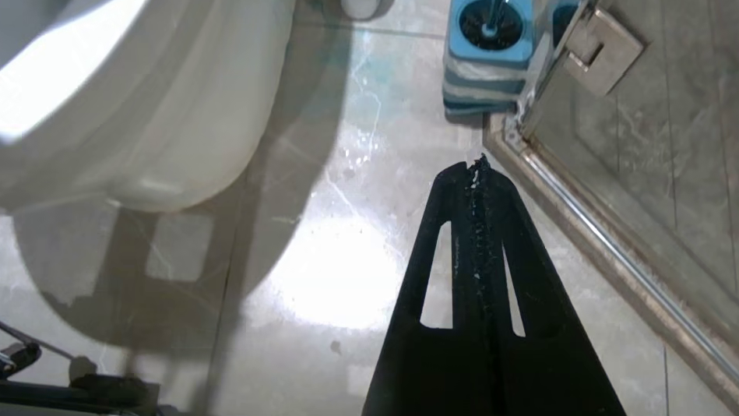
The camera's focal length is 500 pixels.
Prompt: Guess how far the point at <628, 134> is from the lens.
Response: 49.5 centimetres.

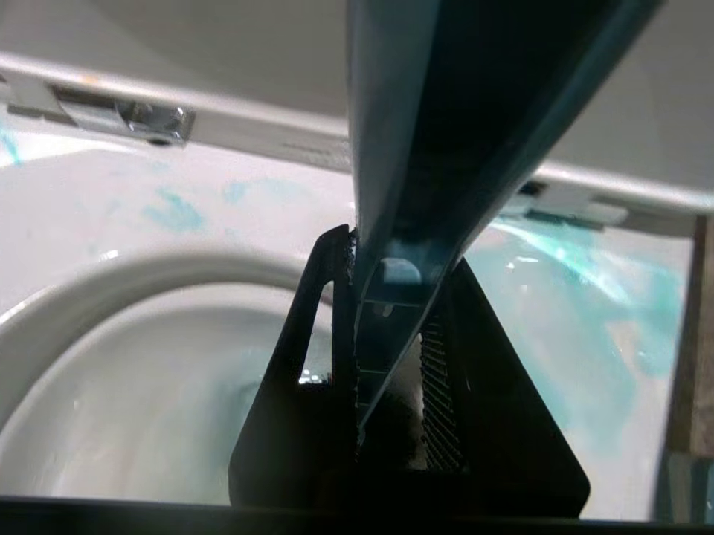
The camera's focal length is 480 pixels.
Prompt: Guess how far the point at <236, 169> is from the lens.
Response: 22.2 centimetres.

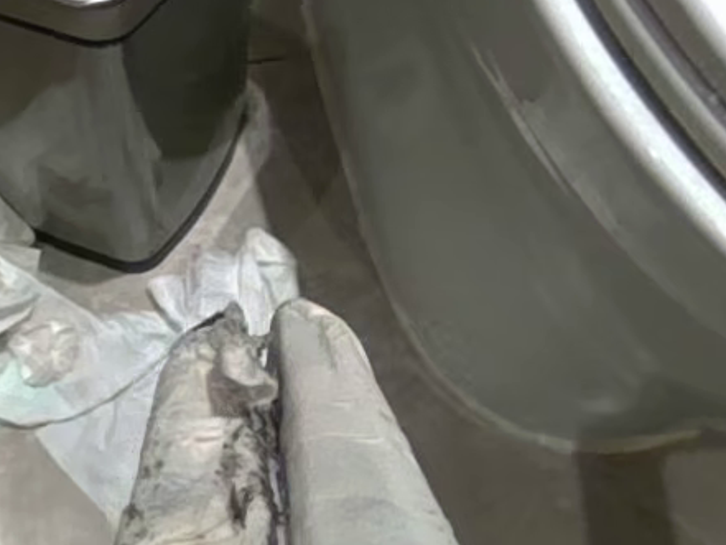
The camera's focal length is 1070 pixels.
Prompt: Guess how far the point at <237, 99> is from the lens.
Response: 75.3 centimetres.

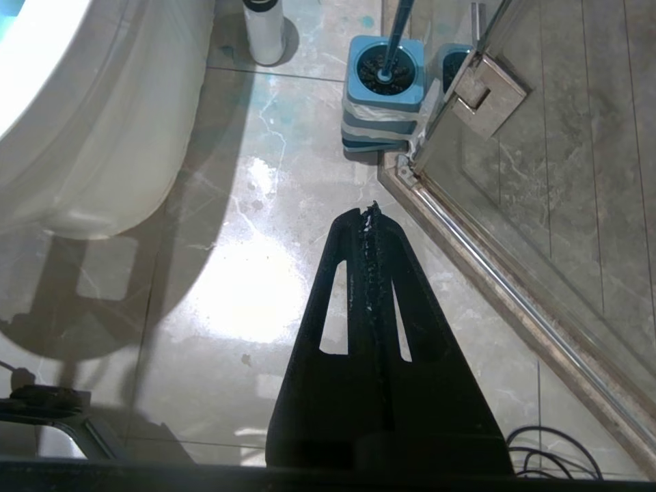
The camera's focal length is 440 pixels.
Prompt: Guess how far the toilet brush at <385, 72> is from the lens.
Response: 58.4 centimetres.

